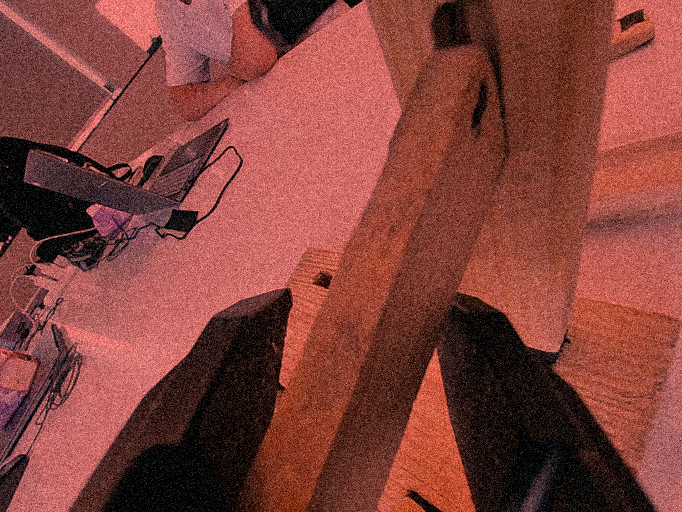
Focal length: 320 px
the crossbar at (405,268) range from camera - 6cm
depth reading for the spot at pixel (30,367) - 70cm
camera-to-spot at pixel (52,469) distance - 45cm
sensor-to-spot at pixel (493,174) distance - 7cm
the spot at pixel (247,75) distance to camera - 79cm
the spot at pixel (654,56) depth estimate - 20cm
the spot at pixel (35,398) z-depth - 62cm
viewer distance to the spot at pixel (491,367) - 6cm
